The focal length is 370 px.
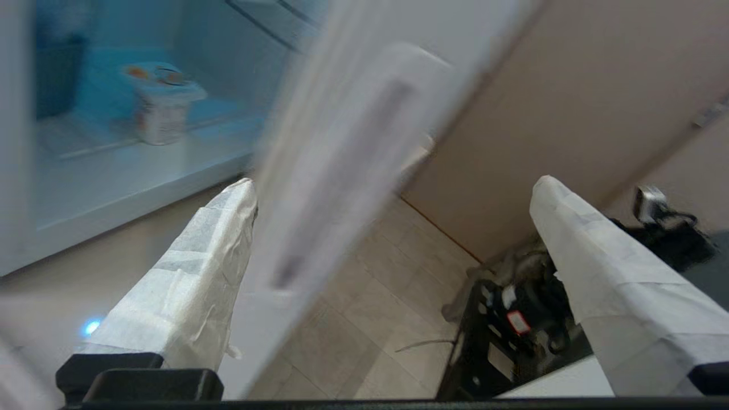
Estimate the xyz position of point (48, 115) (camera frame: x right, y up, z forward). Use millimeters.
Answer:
(-297, 90, 346)

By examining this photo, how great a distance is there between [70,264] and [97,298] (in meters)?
0.042

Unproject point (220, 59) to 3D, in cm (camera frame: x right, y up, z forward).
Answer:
(-20.2, 21.3, 51.7)

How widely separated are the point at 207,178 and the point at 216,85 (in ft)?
0.605

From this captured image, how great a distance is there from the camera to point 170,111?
38.0 cm

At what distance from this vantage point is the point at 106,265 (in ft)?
1.119

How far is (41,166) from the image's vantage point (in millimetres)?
320

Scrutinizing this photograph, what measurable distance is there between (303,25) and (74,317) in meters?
0.388

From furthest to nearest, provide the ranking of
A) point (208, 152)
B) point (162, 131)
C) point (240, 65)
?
1. point (240, 65)
2. point (208, 152)
3. point (162, 131)

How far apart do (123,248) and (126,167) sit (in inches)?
3.17

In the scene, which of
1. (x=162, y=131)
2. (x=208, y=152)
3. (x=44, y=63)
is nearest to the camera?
(x=44, y=63)

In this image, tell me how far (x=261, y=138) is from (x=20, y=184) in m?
0.312

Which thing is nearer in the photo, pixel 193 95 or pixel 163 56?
pixel 193 95

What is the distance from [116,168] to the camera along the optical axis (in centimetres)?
35.8

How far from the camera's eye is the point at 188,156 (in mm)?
419

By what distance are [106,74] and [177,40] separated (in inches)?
4.96

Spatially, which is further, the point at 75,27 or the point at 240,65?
the point at 240,65

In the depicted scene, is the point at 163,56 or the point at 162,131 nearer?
the point at 162,131

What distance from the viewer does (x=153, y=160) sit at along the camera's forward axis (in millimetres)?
388

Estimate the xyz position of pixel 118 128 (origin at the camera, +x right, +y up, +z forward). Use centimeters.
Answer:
(-26.3, 8.8, 39.3)

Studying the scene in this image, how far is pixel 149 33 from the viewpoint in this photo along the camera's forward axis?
1.645 ft

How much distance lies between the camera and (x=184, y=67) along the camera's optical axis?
54.9 centimetres

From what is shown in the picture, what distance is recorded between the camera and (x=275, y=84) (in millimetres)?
501
